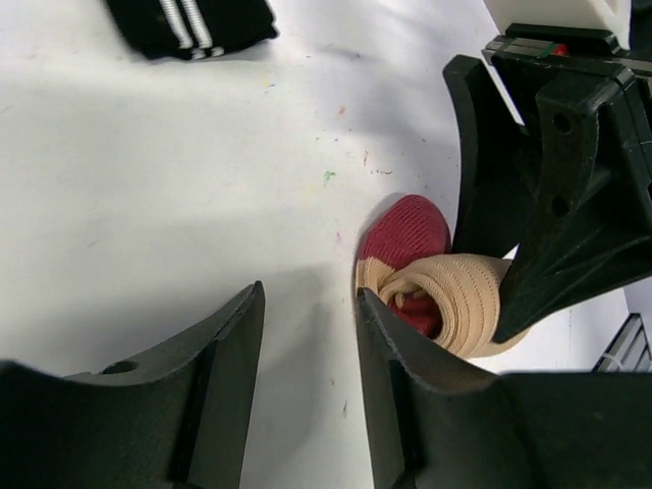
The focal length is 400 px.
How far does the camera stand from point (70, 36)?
12.3 centimetres

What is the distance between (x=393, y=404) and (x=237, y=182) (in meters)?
0.11

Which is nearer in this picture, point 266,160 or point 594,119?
point 594,119

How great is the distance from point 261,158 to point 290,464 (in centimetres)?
12.2

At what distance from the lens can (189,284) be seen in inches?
5.39

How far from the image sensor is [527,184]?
20.0cm

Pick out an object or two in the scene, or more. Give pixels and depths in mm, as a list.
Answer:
- roll (453, 295): 165 mm

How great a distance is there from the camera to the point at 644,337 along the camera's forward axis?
577 millimetres

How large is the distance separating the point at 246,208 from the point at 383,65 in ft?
0.46

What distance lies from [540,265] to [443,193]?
0.348 feet

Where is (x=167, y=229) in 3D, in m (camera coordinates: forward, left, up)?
(0.134, 0.053, 0.006)

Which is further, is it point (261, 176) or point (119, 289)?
point (261, 176)

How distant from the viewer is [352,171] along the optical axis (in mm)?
204

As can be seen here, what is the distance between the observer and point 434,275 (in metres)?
0.17

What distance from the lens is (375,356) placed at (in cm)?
9.3

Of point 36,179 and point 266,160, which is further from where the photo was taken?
point 266,160

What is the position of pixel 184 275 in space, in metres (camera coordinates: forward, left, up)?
(0.136, 0.048, -0.010)

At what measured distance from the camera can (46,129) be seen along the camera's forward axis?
11.5cm
